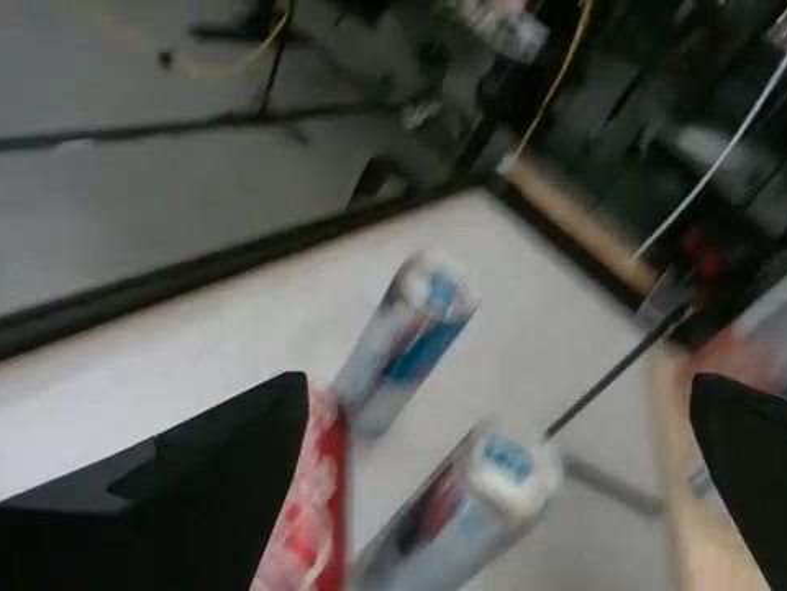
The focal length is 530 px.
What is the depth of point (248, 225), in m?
1.729
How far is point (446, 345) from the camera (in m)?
0.325
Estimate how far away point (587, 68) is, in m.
3.122
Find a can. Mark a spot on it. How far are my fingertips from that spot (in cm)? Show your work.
Where the fingertips would meet: pixel (496, 393), depth ≈ 11.0 cm
Can: pixel (477, 506), depth ≈ 23.3 cm
Forward = object depth - fingertip depth = 23.3 - 11.0 = 12.3 cm
Right of the fingertips ≈ 0.3 cm
Down from the fingertips ≈ 7.1 cm
Distance = √(forward² + right² + down²) = √(12.3² + 0.3² + 7.1²) = 14.2 cm
